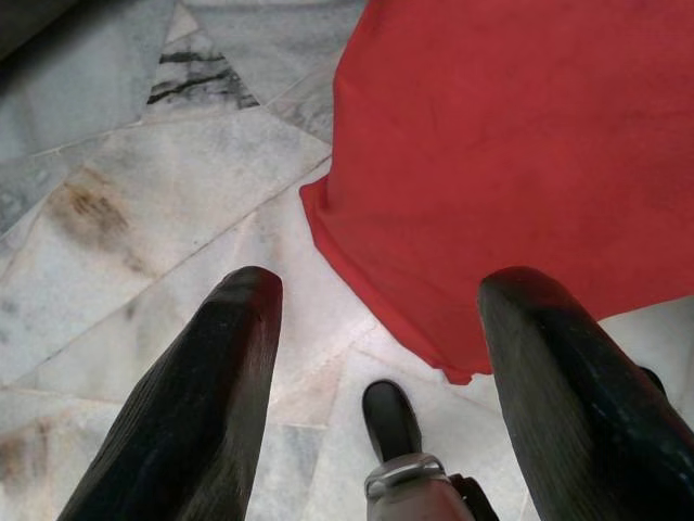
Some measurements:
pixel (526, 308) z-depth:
3.1 in.
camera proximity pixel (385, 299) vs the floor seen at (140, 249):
Pixel (385, 299).
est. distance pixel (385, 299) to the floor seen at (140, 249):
16.2 in.
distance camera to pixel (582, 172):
11.7 in.
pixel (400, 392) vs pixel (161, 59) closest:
Pixel (400, 392).
